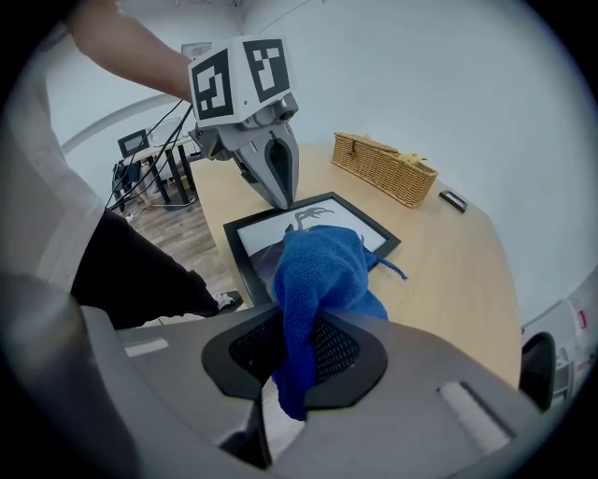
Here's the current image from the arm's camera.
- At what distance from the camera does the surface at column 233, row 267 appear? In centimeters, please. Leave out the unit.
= 15.0
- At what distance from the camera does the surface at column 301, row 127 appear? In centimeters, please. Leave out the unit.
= 118.0
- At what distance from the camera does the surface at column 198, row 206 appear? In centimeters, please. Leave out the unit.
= 154.0
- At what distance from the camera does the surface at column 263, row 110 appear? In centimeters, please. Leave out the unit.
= 11.2
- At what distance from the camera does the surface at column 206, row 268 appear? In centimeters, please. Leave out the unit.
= 98.0
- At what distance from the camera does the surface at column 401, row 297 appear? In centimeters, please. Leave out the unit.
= 13.2
